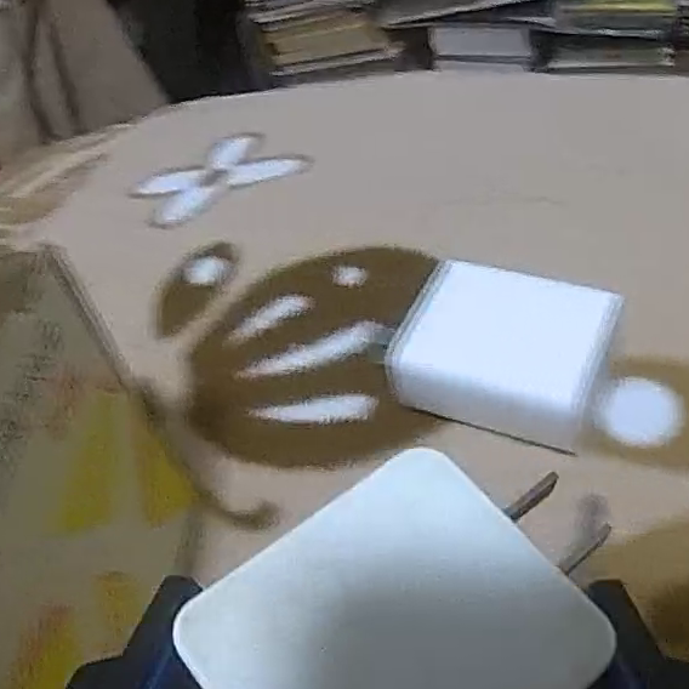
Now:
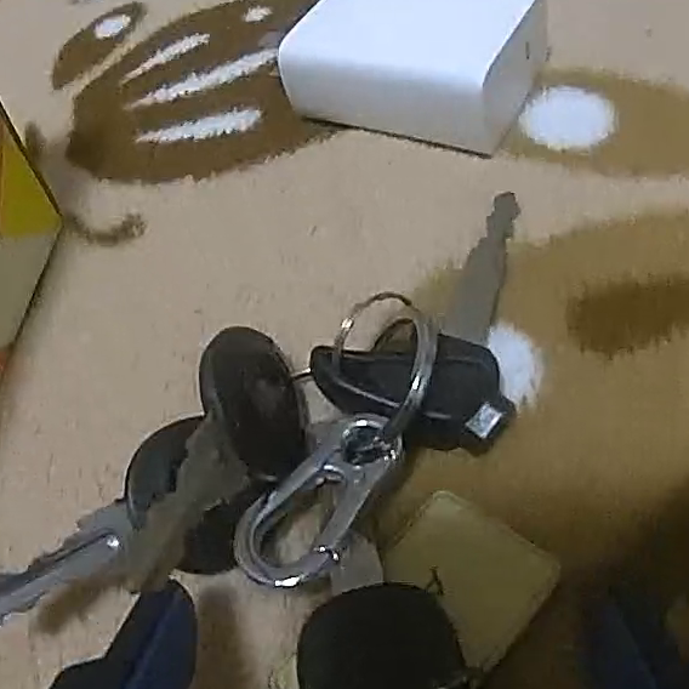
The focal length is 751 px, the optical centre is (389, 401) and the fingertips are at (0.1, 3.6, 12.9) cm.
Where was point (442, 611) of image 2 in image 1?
out of view
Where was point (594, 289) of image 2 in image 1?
[664, 589]
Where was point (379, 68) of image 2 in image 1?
[483, 384]
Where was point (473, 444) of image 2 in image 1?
out of view
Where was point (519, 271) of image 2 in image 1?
[603, 571]
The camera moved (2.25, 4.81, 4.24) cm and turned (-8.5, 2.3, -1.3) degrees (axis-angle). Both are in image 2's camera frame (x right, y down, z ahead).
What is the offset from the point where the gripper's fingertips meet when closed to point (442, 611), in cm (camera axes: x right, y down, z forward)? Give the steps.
Match in image 1: out of view, so can't triangulate
Depth ≈ 11.8 cm
Right of the camera = (x - centre x) * depth / focal length = (442 - 389) * 11.8 / 751 = 0.8 cm
Down from the camera = (y - centre y) * depth / focal length = (611 - 401) * 11.8 / 751 = 3.3 cm
From the fingertips = (right, down, depth) - fingertips = (0.8, 3.3, 11.8) - (0.1, 3.6, 12.9) = (0.7, -0.3, -1.1) cm
Between the fingers? yes
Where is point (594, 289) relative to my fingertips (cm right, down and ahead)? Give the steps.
Match in image 1: (664, 589)
Lens distortion: too large to triangulate
Depth ≈ 15.7 cm
Right of the camera = (x - centre x) * depth / focal length = (594 - 389) * 15.7 / 751 = 4.3 cm
Down from the camera = (y - centre y) * depth / focal length = (289 - 401) * 15.7 / 751 = -2.3 cm
From the fingertips = (right, down, depth) - fingertips = (4.3, -2.3, 15.7) - (0.1, 3.6, 12.9) = (4.2, -5.9, 2.8) cm
Between the fingers? no
